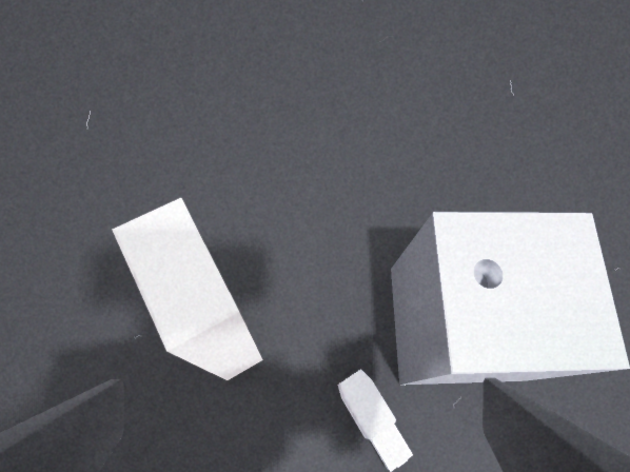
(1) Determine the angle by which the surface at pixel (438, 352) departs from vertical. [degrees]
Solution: 0
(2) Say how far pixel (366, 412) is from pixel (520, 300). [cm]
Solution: 8.6
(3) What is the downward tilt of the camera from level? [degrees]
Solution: 71
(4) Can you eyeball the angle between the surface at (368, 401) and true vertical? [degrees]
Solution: 90
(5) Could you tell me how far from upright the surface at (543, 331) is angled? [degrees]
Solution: 90
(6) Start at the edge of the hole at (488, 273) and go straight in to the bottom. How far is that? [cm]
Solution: 1.4
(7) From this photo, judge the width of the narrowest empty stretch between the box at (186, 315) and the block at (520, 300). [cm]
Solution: 6.3
